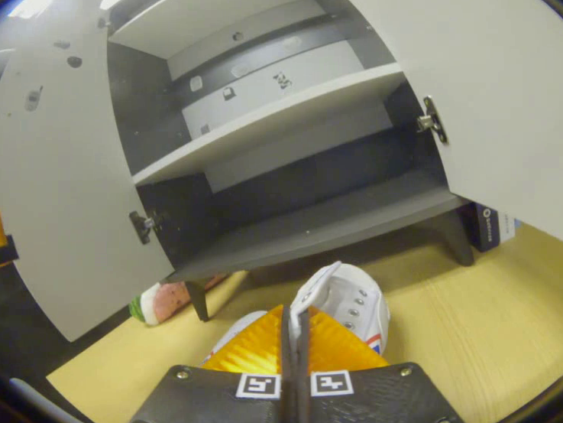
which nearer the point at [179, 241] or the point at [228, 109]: the point at [179, 241]
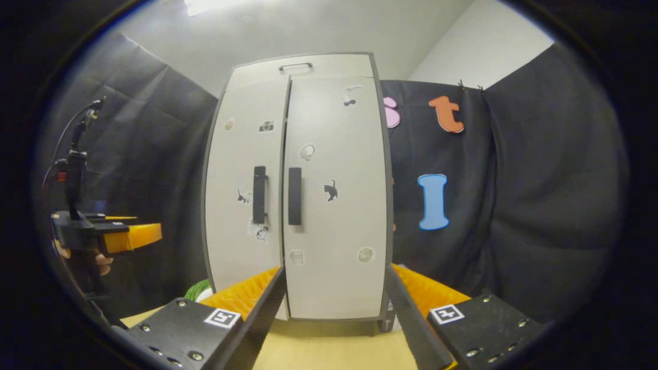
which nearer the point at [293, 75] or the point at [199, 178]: the point at [293, 75]
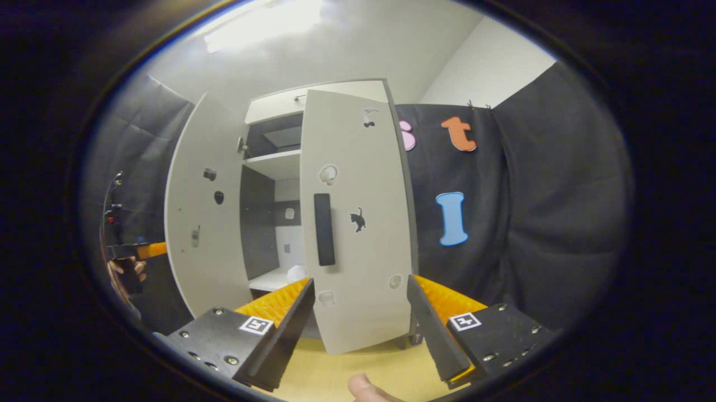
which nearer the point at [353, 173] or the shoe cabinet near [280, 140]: the point at [353, 173]
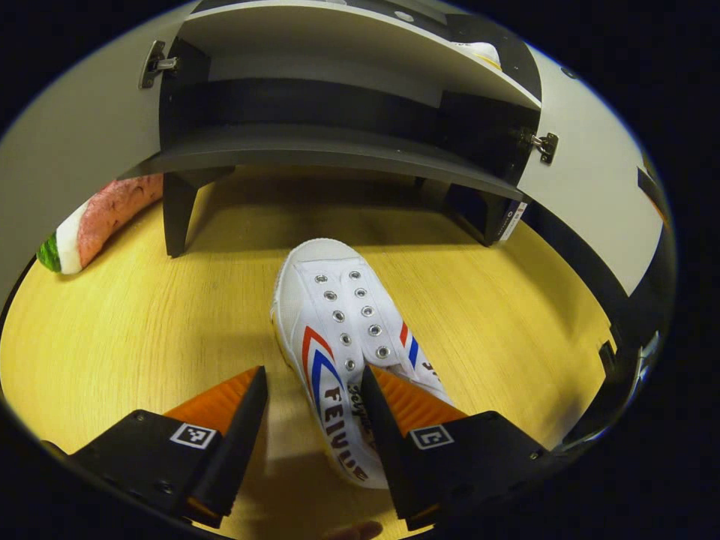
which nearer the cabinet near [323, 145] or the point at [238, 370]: the point at [238, 370]
